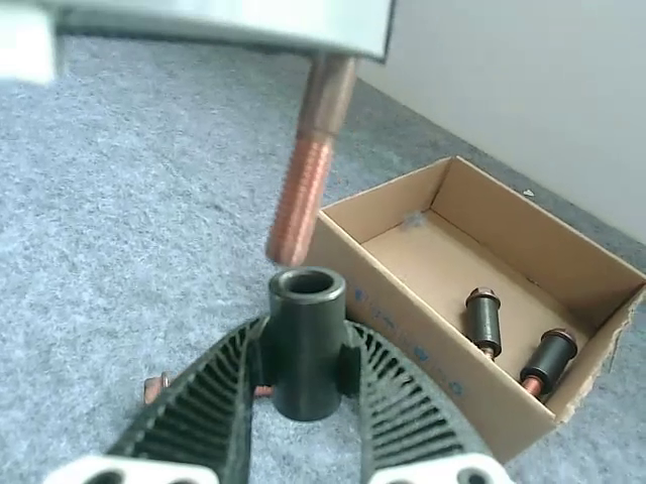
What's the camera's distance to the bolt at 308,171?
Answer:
9.1 cm
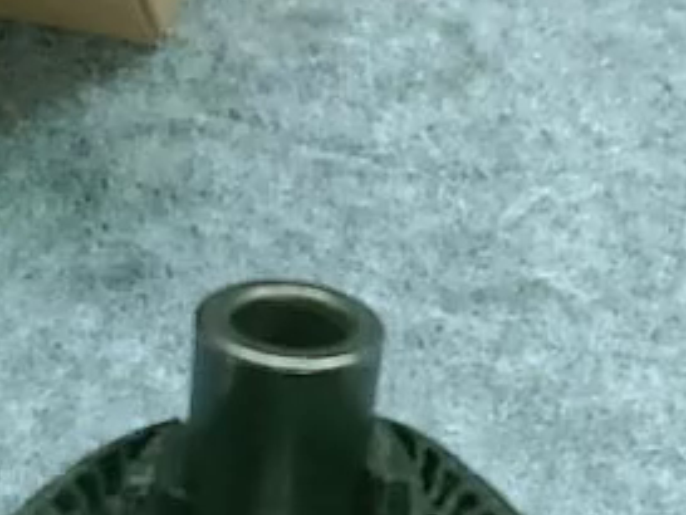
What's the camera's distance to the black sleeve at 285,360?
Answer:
10.6 cm
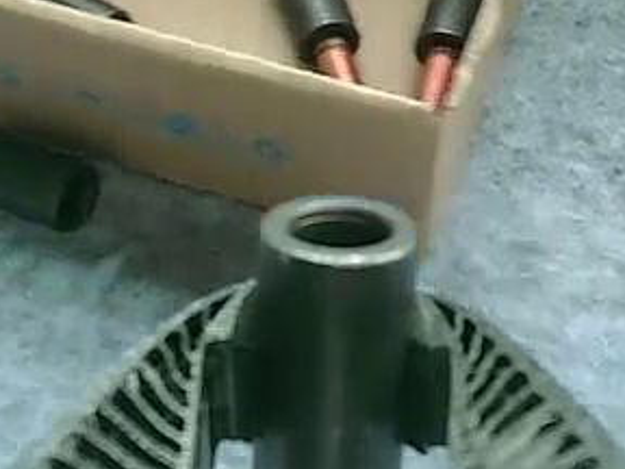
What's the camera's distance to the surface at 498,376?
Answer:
10.5 cm
